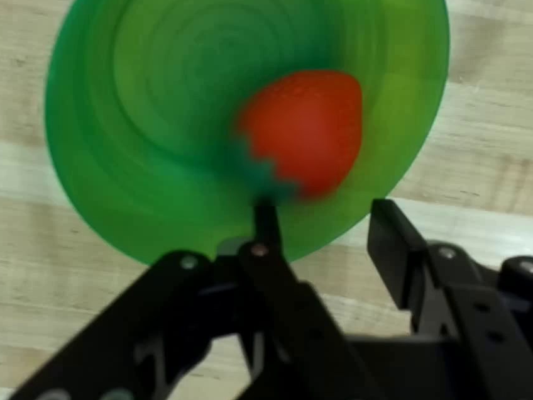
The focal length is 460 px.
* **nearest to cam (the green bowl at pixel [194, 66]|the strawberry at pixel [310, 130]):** strawberry
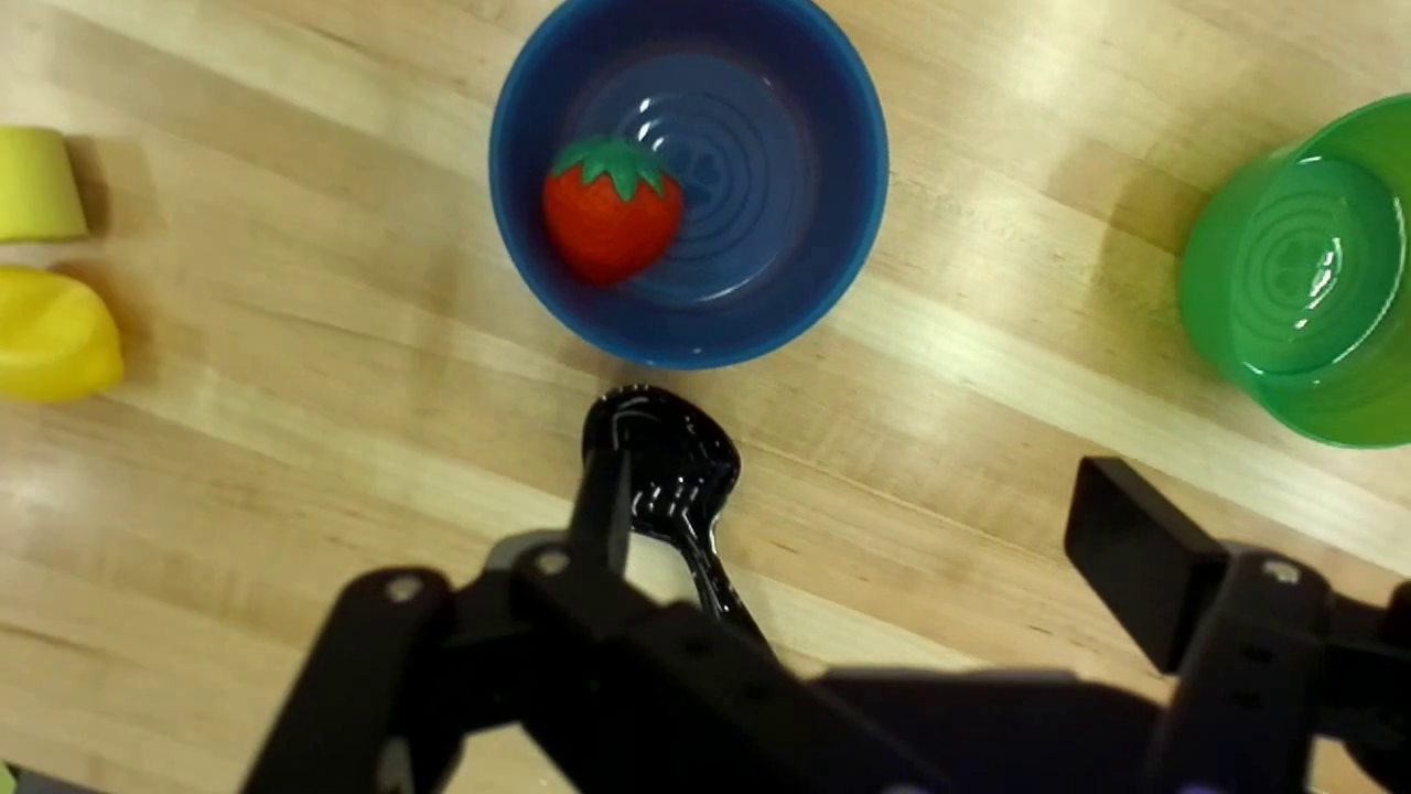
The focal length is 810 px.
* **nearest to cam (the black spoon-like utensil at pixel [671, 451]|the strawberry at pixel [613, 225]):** strawberry
